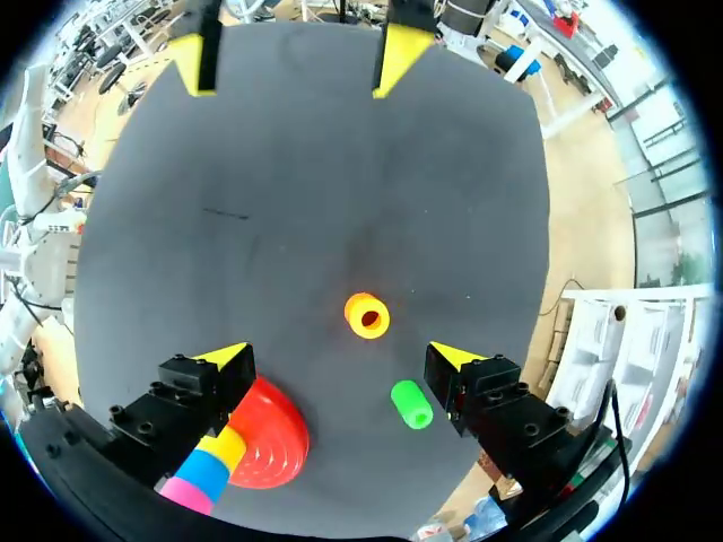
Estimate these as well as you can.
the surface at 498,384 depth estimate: 2.5 inches.
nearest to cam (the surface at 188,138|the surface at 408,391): The surface at 408,391.
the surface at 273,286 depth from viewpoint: 8.3 inches.
